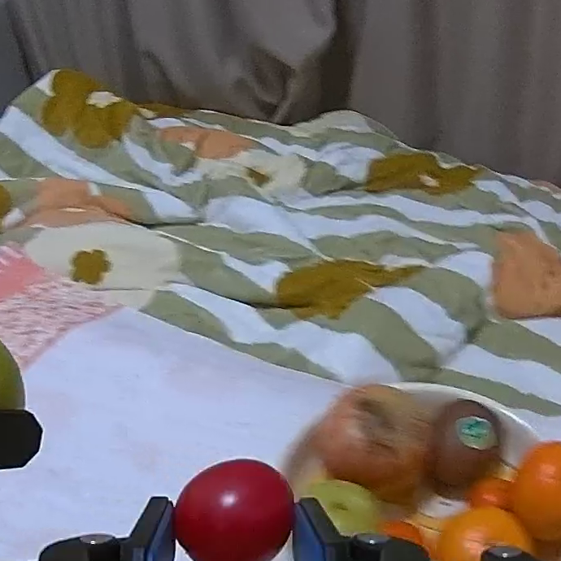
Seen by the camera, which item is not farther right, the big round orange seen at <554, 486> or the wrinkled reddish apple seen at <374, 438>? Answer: the wrinkled reddish apple
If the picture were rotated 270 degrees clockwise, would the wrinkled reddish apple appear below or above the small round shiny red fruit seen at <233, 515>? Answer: above
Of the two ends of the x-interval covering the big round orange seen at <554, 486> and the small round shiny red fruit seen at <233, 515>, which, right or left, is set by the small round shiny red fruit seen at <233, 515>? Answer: left
